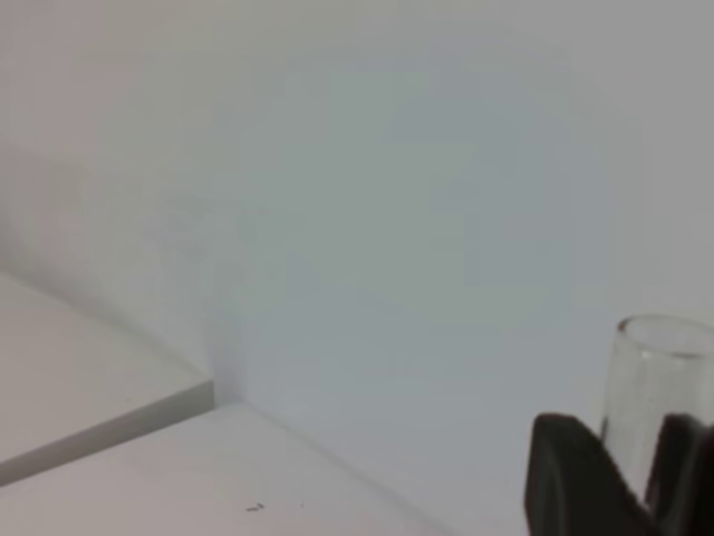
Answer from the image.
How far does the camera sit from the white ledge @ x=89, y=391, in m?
It's roughly 0.616 m from the lens.
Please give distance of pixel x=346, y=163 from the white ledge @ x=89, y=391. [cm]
33.5 cm or so.
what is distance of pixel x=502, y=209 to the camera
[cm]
Roughly 37.4 cm.
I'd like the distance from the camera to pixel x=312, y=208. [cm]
It's 48.1 cm away.
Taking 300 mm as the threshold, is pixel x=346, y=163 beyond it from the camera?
yep
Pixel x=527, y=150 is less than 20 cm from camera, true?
nope
